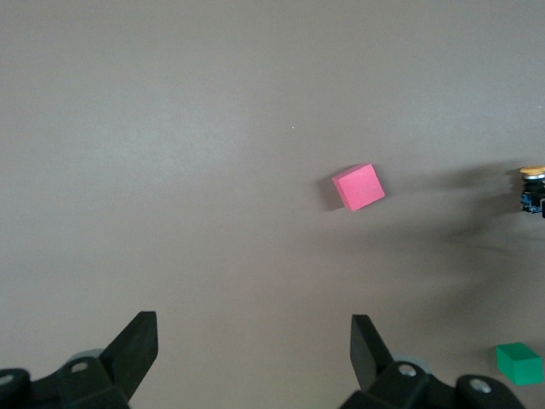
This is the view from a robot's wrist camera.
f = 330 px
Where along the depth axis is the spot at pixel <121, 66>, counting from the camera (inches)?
22.5 in
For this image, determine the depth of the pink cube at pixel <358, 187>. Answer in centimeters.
53.9 cm
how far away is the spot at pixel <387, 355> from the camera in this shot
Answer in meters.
0.115 m
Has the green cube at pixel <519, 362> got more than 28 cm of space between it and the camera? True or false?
true
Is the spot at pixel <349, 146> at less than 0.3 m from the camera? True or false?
false
